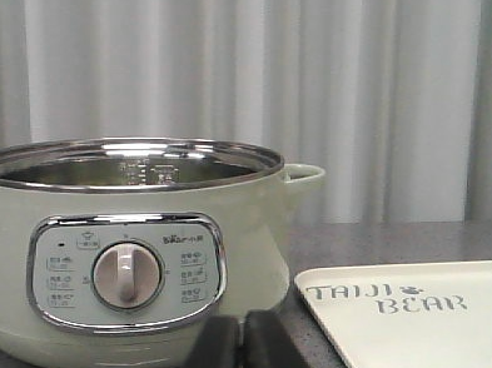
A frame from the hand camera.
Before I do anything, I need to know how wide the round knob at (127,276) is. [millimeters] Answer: That'd be about 39 mm.
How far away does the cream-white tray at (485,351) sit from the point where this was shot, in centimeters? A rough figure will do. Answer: Somewhere near 45 cm.
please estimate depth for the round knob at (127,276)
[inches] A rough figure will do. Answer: About 14 in from the camera.
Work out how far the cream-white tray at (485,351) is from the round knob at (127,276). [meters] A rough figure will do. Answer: It's about 0.27 m.
